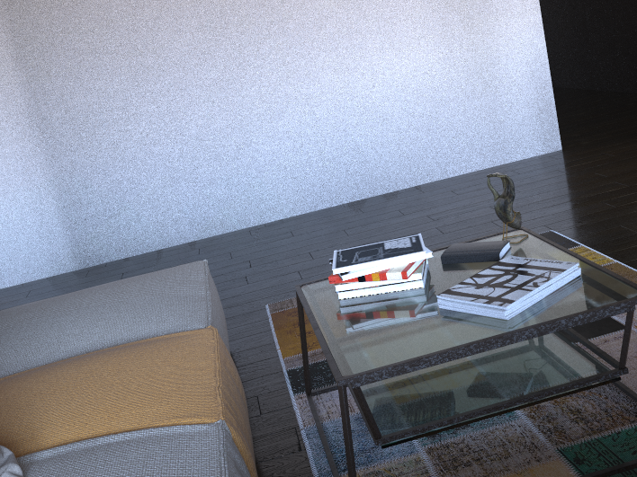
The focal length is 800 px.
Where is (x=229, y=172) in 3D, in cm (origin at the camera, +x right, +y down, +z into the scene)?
(-58, -43, 524)

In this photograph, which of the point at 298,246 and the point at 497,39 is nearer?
the point at 298,246

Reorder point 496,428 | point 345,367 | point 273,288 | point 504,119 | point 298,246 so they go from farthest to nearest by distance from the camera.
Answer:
point 504,119
point 298,246
point 273,288
point 496,428
point 345,367

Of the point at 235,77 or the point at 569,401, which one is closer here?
the point at 569,401

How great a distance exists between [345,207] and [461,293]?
328 cm

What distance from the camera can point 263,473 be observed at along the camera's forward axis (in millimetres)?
2254

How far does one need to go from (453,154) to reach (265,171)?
130 centimetres

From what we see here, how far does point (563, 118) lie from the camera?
22.3 feet

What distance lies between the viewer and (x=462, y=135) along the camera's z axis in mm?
5420

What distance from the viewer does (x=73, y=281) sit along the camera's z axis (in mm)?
4941

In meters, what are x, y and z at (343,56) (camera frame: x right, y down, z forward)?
(0.16, -1.20, 5.18)

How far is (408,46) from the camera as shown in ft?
17.2

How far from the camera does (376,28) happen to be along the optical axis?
517cm

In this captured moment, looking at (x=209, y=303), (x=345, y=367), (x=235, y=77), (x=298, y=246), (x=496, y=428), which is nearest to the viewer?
(x=345, y=367)

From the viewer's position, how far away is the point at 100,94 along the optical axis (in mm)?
5007

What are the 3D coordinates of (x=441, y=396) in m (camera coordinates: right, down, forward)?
(0.31, 0.40, 2.03)

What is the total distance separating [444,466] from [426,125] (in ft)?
11.8

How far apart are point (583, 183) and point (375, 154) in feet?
4.68

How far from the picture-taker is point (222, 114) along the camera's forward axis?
5147 millimetres

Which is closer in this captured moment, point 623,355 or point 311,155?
point 623,355

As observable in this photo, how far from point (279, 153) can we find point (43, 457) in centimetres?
371

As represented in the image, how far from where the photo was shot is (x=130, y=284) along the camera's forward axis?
2997 mm

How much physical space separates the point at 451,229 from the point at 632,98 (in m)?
3.69
